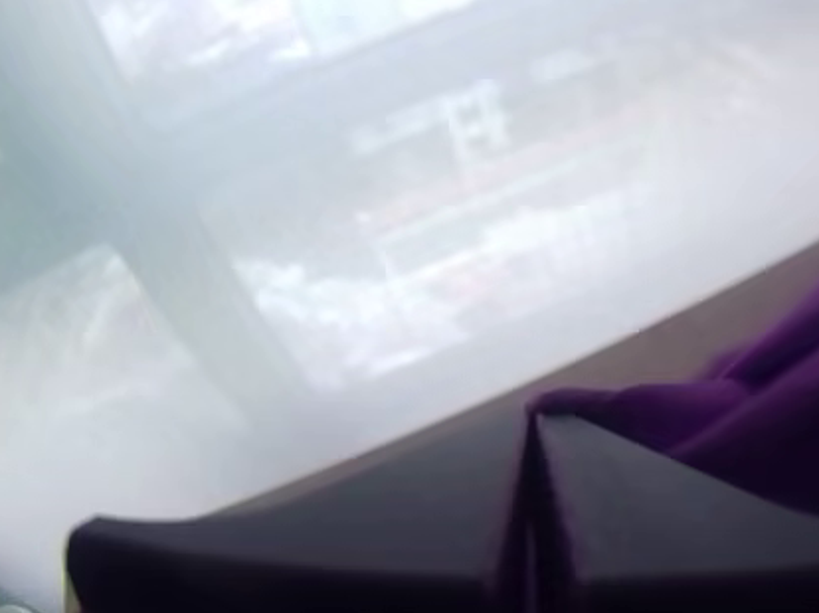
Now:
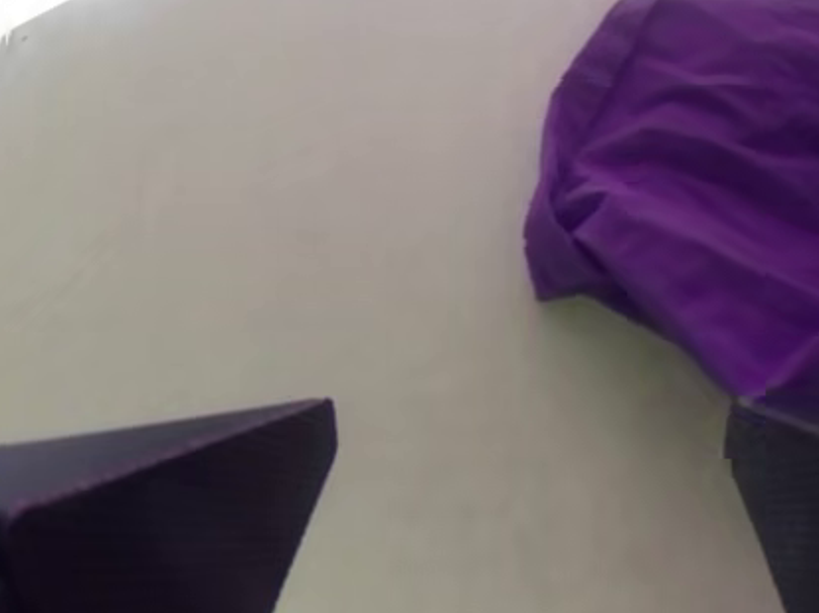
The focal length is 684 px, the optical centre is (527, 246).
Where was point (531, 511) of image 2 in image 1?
out of view
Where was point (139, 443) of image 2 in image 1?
on the gripper
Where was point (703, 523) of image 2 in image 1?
out of view
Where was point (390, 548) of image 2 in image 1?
out of view
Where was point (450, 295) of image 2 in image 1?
out of view
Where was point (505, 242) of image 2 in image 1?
out of view
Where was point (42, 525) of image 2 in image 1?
on the gripper
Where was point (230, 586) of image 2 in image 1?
on the gripper
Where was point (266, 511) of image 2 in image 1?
on the gripper
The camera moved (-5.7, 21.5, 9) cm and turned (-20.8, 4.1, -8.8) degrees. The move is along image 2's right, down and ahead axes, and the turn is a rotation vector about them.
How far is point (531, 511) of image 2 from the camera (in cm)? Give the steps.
Same point in image 1: out of view, so can't triangulate
Estimated depth ≈ 23.5 cm
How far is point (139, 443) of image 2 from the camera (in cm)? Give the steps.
Same point in image 1: it moves with the camera, so can't triangulate
Estimated depth ≈ 6.6 cm
